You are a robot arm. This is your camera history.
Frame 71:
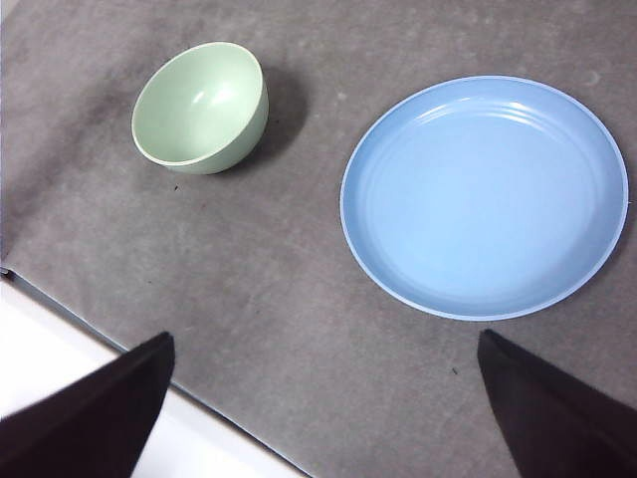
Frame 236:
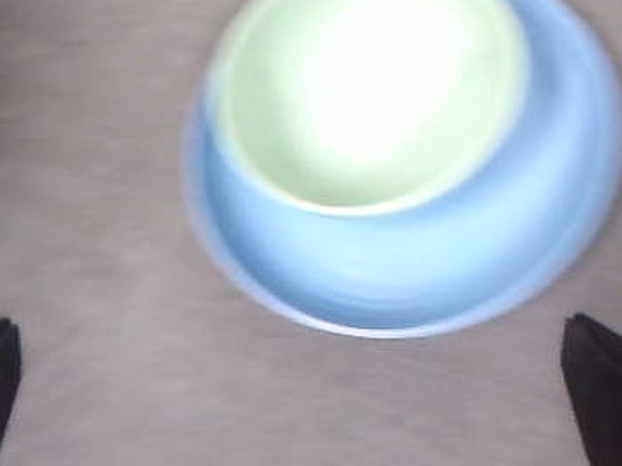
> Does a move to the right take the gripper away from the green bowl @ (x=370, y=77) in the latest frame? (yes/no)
no
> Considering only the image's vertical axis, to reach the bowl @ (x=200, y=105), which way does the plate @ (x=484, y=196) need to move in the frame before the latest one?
up
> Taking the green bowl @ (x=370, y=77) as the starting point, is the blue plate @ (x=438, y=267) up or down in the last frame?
down
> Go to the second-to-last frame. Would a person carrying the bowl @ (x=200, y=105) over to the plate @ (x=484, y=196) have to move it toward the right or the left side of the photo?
right
